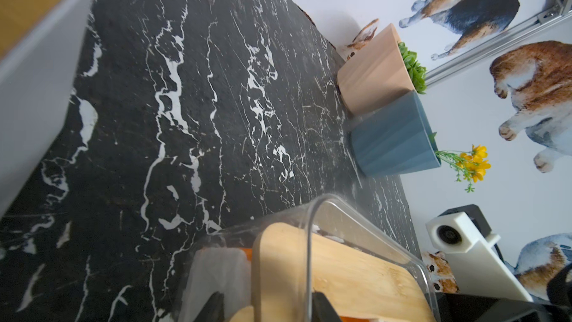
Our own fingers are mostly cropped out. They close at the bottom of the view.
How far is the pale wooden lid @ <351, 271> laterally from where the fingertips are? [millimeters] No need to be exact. right by 49
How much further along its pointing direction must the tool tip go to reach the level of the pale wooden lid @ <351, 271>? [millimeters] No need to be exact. 30
